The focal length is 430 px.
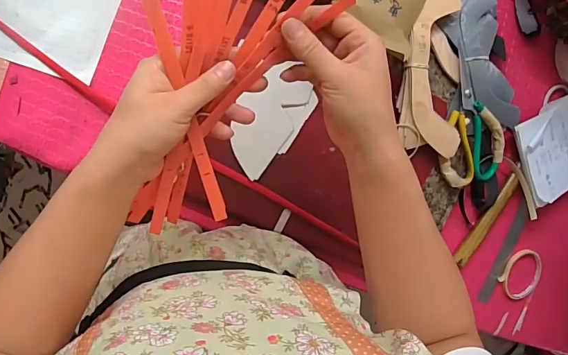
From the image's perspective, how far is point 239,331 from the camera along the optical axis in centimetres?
25.3

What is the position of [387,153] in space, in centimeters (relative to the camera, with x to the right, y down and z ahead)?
(7.7, -1.7, 31.1)

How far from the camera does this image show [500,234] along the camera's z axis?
0.62 m

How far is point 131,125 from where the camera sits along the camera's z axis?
10.83 inches

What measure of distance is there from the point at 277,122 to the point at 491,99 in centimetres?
30.0

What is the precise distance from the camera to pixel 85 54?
1.610 ft

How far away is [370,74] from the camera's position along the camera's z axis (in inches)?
11.69

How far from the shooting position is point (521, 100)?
60.2 centimetres

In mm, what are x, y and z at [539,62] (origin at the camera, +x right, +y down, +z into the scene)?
(427, -176, 591)

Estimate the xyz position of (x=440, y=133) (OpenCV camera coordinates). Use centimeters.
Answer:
(20.3, -5.4, 52.2)

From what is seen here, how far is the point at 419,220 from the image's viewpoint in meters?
0.32

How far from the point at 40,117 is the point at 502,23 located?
0.70 m

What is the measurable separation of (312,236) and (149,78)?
0.32 metres

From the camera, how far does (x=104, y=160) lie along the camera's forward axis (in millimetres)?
270

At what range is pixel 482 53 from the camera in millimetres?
535
